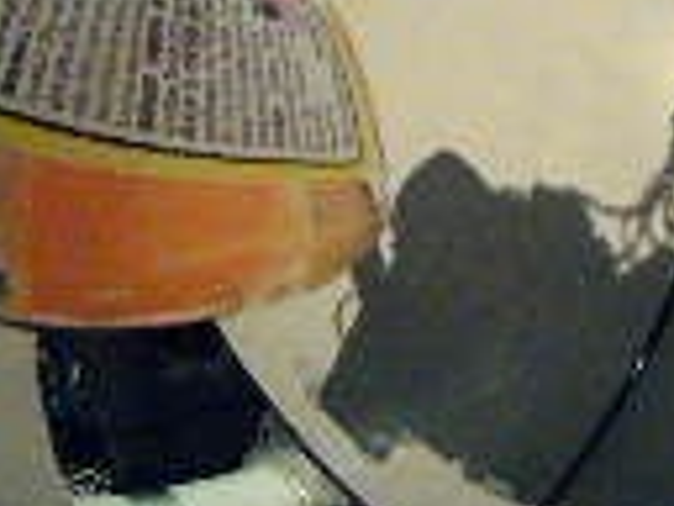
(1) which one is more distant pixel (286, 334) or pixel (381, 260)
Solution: pixel (286, 334)
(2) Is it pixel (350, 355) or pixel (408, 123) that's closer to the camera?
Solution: pixel (408, 123)
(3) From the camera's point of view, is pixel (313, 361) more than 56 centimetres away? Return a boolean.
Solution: false
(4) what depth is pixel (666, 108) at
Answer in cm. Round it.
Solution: 13 centimetres
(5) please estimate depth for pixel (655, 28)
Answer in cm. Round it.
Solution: 12 centimetres
